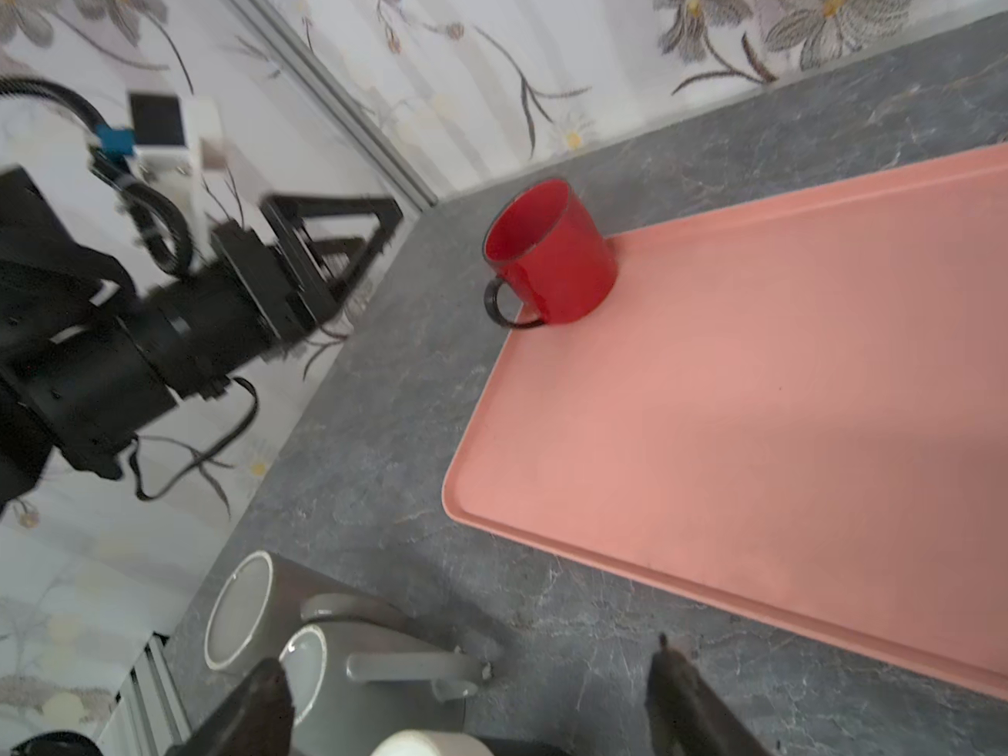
If one sentence says the pink tray seen at (853, 425) is not left of centre and another says the pink tray seen at (853, 425) is not right of centre, which sentence is wrong, the second or the first?
A) the second
B) the first
A) the second
If the camera were level and pointing due north, would the pink tray seen at (853, 425) be toward the west or east?
A) west
B) east
B) east
